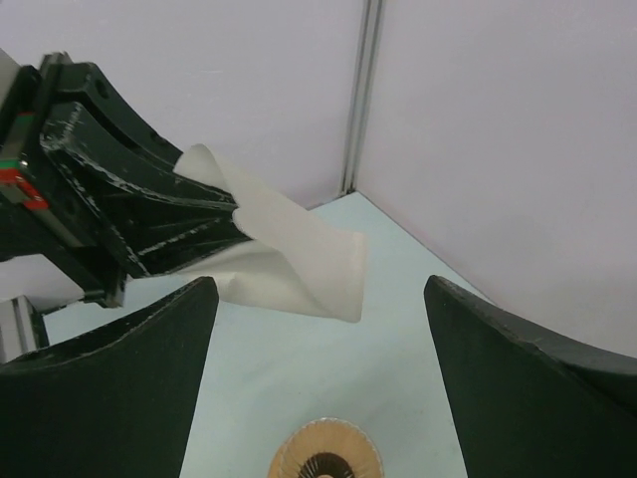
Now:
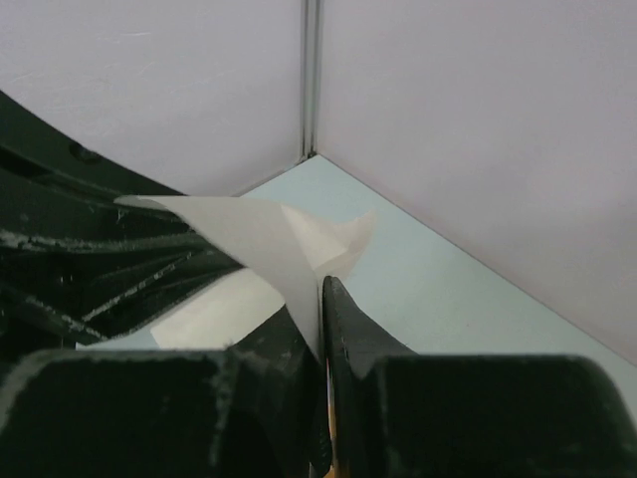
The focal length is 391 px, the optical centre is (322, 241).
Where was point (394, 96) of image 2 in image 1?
[433, 145]
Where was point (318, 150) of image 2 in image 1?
[357, 188]
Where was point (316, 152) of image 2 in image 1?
[354, 189]
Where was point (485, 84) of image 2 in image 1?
[519, 142]
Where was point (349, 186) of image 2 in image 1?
[383, 225]
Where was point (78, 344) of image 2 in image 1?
moved
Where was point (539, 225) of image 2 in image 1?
[564, 282]
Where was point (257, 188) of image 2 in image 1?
hidden
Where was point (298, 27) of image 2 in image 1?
[351, 75]
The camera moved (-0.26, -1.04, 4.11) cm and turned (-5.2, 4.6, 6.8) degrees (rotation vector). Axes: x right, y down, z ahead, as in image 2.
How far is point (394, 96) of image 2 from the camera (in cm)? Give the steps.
Match in image 1: (433, 145)
Lens distortion: small
Without the rotation = (433, 145) rotated by (5.2, -4.6, -6.8) degrees = (388, 98)
Shift in x = 388 - 394 = -6 px, too small to triangulate
Depth: about 70.4 cm
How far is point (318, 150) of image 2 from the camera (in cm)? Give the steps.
Match in image 1: (357, 188)
Lens distortion: small
Without the rotation = (357, 188) rotated by (5.2, -4.6, -6.8) degrees = (317, 150)
Shift in x = 317 - 318 = -1 px, too small to triangulate
Depth: about 94.6 cm
